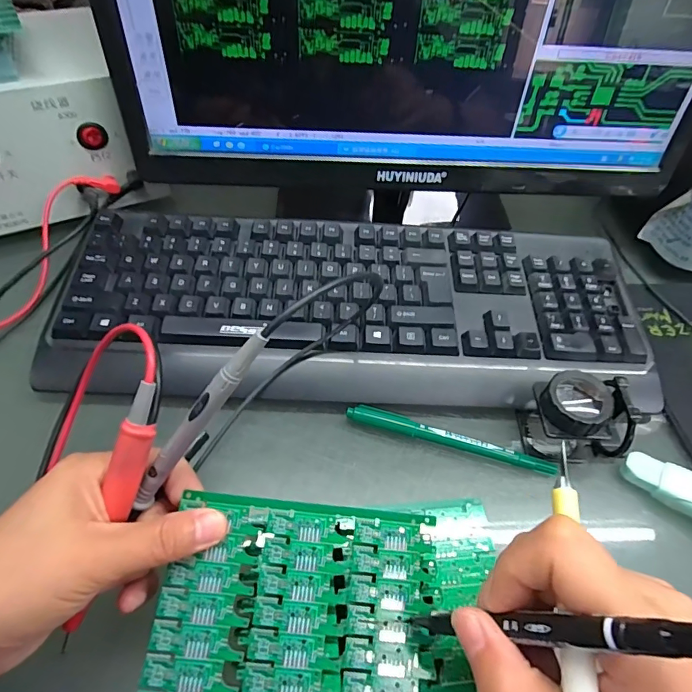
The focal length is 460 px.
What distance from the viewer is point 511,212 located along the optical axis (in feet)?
1.71

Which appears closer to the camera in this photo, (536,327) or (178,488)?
(178,488)

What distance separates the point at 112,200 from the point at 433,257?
29.4 centimetres

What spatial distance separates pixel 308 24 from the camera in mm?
305

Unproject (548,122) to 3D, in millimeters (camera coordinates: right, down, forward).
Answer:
(157, -172, 352)

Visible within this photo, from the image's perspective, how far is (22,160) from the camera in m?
0.37

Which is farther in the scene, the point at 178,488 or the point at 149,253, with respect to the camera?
the point at 149,253

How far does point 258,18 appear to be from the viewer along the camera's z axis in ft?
0.99

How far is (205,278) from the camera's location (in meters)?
0.34

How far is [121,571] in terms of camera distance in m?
0.19

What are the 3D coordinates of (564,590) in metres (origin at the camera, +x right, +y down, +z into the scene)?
(0.069, 0.077, 0.143)

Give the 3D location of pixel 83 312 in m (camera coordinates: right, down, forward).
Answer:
(-0.188, -0.024, 0.326)

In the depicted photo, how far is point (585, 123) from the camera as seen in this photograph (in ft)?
1.16

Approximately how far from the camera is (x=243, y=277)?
1.139 feet

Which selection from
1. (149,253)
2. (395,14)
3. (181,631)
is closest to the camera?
(181,631)

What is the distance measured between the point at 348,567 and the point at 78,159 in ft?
1.25

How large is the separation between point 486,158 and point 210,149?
22.1cm

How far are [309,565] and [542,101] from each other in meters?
0.35

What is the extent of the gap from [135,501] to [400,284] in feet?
0.76

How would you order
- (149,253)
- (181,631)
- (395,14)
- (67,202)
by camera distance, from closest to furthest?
1. (181,631)
2. (395,14)
3. (149,253)
4. (67,202)

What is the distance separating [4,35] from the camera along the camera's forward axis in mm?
321

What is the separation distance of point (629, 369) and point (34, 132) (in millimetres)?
485

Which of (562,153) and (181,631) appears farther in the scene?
(562,153)
